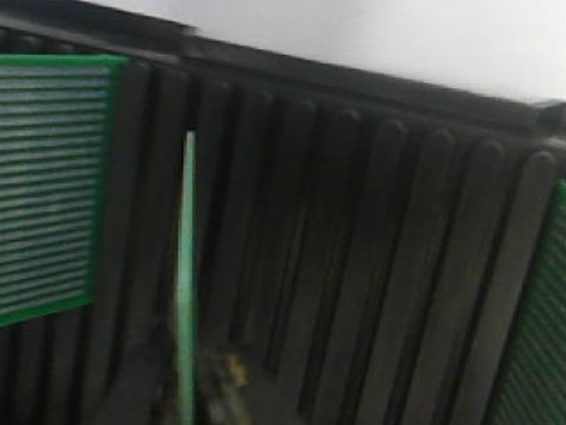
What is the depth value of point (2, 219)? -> 174 mm
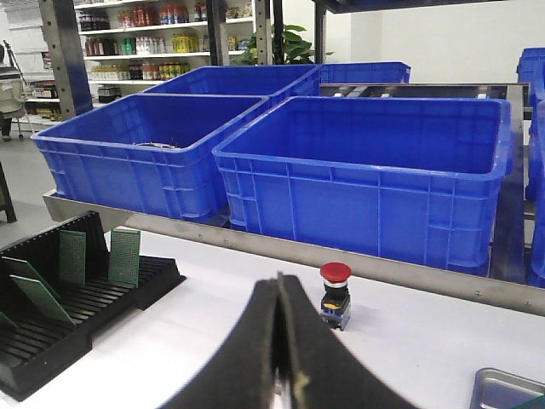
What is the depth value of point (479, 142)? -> 771 mm
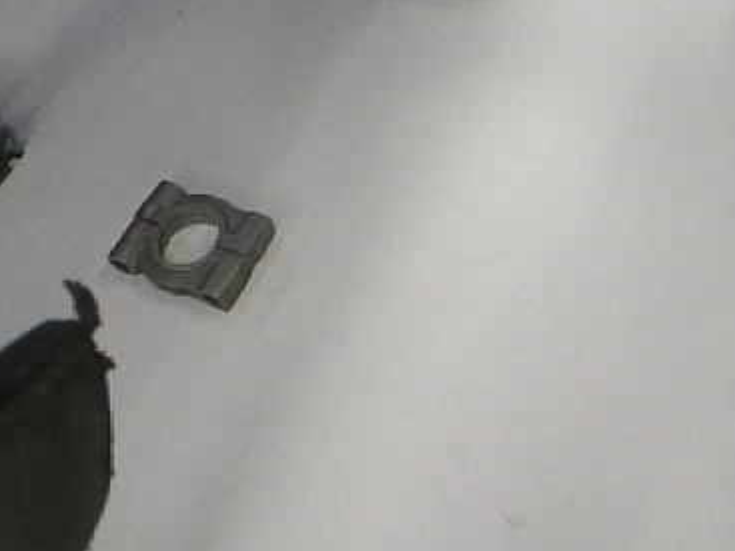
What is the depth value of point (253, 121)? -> 414 mm
